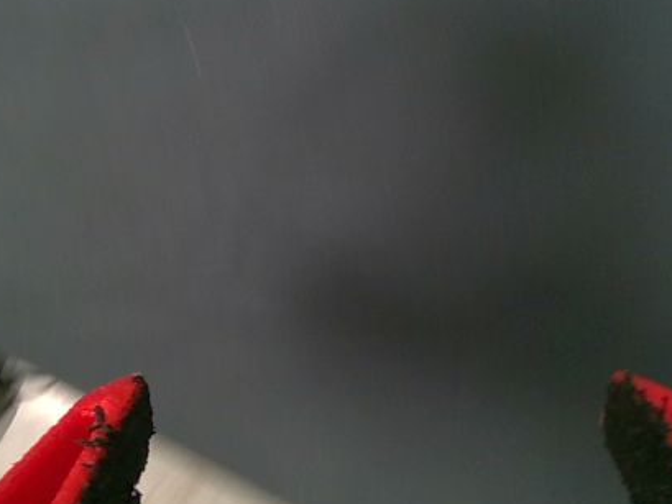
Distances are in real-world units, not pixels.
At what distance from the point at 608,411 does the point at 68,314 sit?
6.05 inches

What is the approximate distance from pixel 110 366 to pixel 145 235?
0.169 feet

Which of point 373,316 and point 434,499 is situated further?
point 434,499

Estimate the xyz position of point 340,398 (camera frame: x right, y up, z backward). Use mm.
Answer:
(1, -45, -194)

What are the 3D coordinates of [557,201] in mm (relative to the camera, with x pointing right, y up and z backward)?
(54, 12, -154)

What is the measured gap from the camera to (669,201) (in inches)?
5.95

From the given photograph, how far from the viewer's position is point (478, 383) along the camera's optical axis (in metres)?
0.18

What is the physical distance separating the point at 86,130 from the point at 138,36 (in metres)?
0.03

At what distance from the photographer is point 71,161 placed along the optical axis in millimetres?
164

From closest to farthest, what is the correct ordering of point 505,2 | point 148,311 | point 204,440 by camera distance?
point 505,2 < point 148,311 < point 204,440

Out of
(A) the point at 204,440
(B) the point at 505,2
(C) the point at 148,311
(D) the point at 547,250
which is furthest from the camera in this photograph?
(A) the point at 204,440

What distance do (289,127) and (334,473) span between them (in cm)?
12.0

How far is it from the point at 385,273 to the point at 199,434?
0.09 meters

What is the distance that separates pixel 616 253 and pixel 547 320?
0.03 m

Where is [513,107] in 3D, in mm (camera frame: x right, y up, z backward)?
(40, 33, -145)

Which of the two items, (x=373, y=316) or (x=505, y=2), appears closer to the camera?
(x=505, y=2)

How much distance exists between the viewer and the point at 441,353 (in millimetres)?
181

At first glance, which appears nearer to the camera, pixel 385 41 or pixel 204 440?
pixel 385 41

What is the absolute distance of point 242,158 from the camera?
0.16 metres

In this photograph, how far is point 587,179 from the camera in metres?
0.15

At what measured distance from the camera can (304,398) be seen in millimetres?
196

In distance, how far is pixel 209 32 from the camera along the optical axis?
0.472ft

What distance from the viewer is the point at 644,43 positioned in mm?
135
